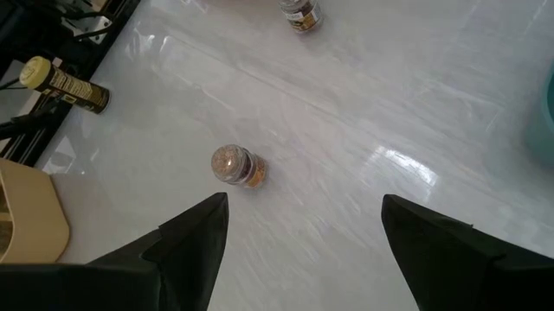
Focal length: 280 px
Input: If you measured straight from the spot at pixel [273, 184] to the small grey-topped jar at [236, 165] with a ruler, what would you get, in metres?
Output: My estimate is 0.058 m.
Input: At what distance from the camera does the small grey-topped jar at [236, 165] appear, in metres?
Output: 0.271 m from the camera.
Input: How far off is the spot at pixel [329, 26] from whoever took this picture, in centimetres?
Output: It's about 33.3 cm away.
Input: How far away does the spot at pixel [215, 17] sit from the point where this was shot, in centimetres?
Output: It's 42.8 cm away.
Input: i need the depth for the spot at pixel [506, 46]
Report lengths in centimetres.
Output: The camera is 24.6 cm from the spot at pixel [506, 46].
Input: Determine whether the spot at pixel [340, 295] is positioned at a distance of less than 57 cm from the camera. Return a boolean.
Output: True
